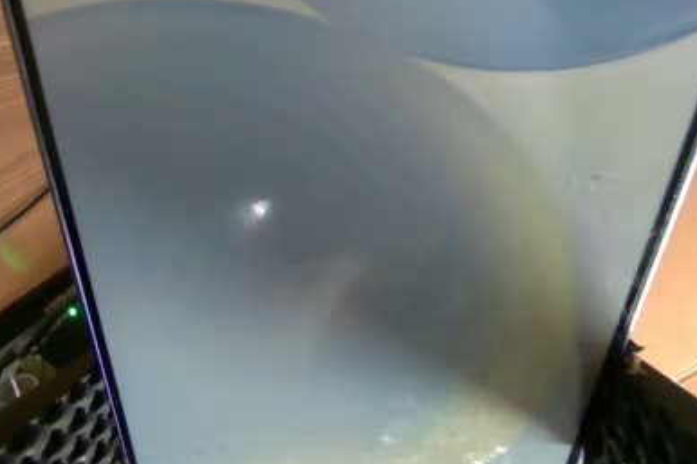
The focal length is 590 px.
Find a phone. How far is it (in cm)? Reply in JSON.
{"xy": [385, 212], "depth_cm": 7.0}
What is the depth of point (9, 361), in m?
0.489
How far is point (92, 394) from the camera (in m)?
0.091
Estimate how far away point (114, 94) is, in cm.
6.3
